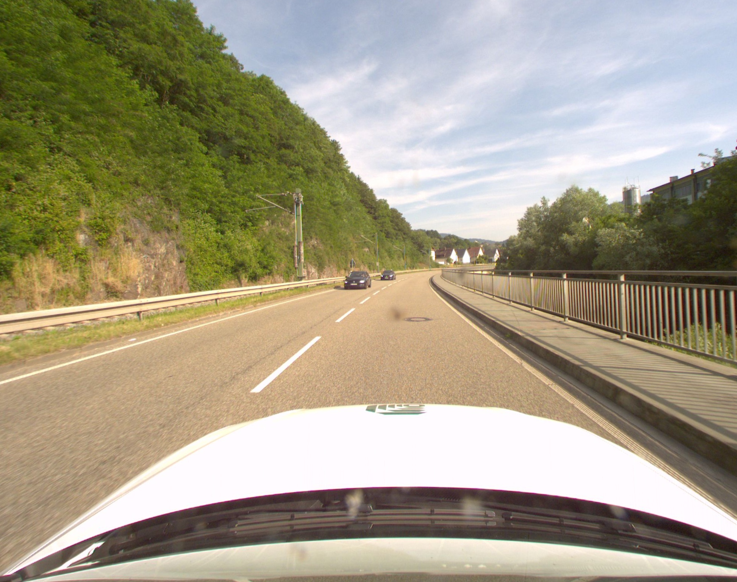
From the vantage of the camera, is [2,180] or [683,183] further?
[683,183]

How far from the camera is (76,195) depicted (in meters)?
19.0

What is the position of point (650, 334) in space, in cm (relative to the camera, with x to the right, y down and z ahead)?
(451, 67, 555)

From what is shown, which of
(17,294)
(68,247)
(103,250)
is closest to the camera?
(17,294)

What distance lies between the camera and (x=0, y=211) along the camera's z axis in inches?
592

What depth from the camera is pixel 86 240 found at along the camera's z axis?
1880 cm

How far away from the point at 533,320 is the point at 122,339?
9537 mm

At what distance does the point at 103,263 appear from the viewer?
64.3 feet

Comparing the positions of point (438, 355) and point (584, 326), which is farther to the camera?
point (584, 326)

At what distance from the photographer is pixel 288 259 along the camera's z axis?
4507 centimetres

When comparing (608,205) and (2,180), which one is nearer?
(2,180)

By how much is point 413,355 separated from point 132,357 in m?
5.00

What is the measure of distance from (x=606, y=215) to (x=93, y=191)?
54290 mm

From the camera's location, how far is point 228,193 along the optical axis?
33831 millimetres

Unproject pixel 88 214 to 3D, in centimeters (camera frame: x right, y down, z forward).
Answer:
(-1410, -386, 1902)

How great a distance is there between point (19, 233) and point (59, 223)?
5.66 feet

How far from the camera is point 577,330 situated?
7.26 m

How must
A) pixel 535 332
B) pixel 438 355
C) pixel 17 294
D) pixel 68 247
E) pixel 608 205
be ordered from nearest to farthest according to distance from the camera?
pixel 438 355 < pixel 535 332 < pixel 17 294 < pixel 68 247 < pixel 608 205

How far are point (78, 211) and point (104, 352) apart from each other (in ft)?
50.5

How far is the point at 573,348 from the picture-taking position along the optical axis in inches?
225

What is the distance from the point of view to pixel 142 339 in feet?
28.2

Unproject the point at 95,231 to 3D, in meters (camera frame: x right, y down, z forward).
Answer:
(-13.87, -3.05, 19.29)

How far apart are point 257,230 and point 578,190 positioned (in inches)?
1704
